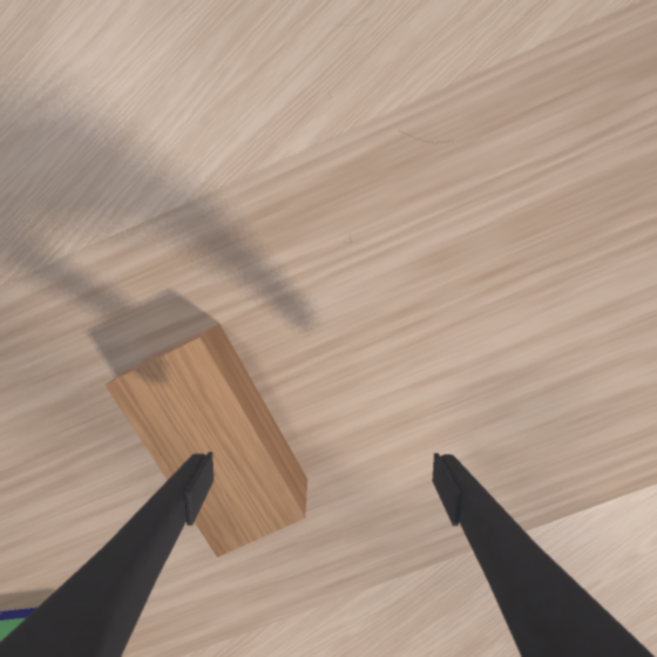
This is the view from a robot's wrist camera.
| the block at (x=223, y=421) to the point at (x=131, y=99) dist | 17 cm |
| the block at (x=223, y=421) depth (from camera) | 20 cm |
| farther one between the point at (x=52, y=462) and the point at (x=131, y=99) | The point at (x=52, y=462) |
